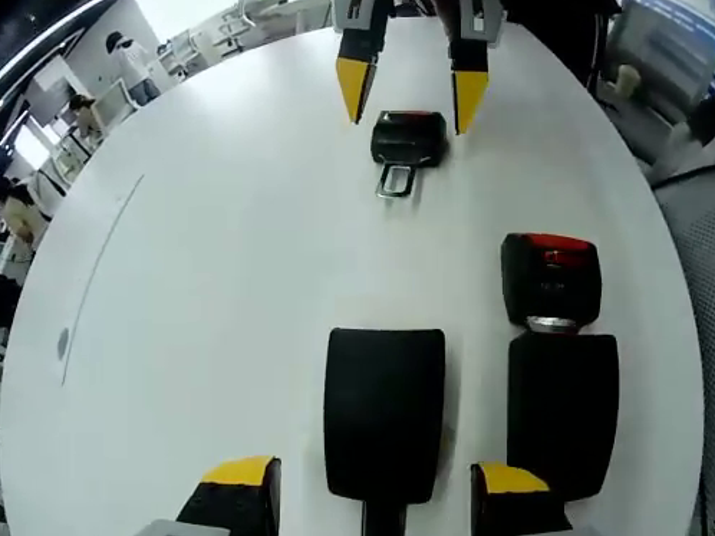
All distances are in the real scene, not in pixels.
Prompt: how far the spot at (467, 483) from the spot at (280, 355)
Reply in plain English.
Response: That's roughly 11.7 centimetres.

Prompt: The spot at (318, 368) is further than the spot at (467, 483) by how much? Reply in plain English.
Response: 4.4 centimetres farther.

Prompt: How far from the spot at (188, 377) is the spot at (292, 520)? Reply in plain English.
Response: It comes to 10.9 centimetres.

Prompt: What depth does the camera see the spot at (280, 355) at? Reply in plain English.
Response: Approximately 15.8 centimetres.

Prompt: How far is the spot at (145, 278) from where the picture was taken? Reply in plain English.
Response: Close to 21.8 centimetres.

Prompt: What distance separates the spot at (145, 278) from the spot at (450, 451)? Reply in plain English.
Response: I'd say 26.1 centimetres.

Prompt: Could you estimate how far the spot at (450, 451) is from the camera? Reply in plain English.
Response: 11.7 centimetres from the camera.

